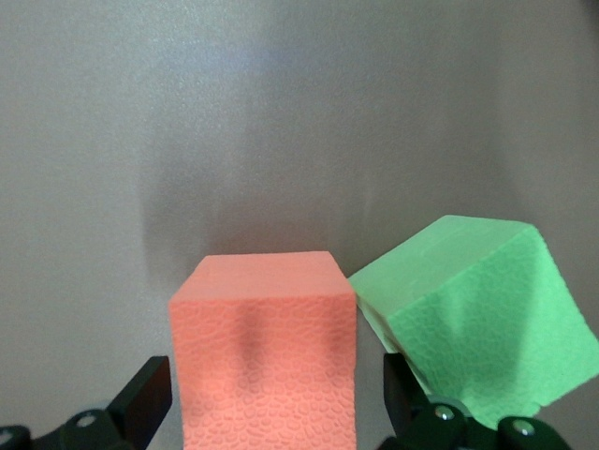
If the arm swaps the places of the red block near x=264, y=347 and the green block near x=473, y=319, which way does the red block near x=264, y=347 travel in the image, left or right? right
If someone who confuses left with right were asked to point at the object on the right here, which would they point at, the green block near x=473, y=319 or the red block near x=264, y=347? the red block
